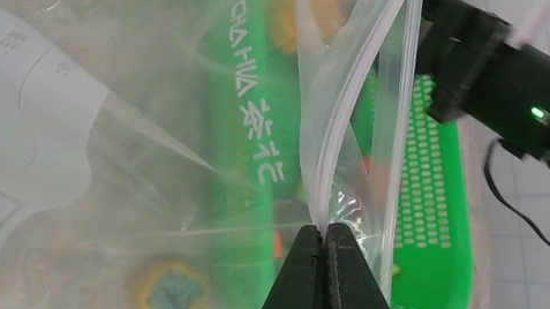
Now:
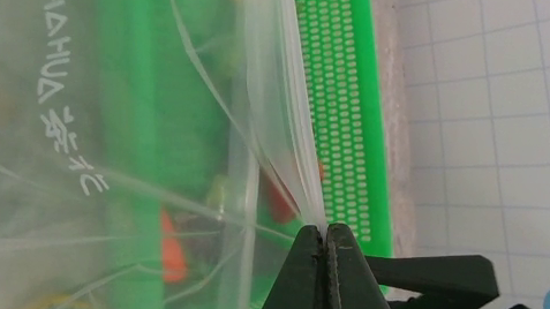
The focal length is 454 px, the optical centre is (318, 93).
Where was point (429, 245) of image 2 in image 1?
[504, 278]
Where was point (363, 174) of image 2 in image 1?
[441, 181]
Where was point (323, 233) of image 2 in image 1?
on the gripper
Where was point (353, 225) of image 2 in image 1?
[432, 231]
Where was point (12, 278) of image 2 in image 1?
[137, 242]
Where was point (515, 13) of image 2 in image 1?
out of view
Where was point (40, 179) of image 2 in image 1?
[162, 157]
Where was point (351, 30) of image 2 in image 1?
hidden
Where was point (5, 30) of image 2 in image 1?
[139, 31]
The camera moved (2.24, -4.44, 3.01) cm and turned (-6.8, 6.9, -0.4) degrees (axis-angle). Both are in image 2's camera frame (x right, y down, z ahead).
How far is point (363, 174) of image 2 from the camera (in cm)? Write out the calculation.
Match in image 1: (441, 181)
Lens distortion: small
With the camera's turn undone = (441, 181) rotated by (6.8, -6.9, 0.4) degrees = (382, 125)
Disparity in y = 125 - 174 = -49 px
Pixels from centre = 125 - 93 = 32 px
Depth = (focal length × move down - pixels from centre × move ahead) / disparity = (454 × (-4.44) - 32 × 3.01) / (-49) = (-2015.76 - 96.32) / (-49) = -2112.08 / (-49) = 43.1 cm
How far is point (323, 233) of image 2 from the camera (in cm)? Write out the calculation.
Match in image 1: it moves with the camera, so can't triangulate
Estimated depth ≈ 8.8 cm
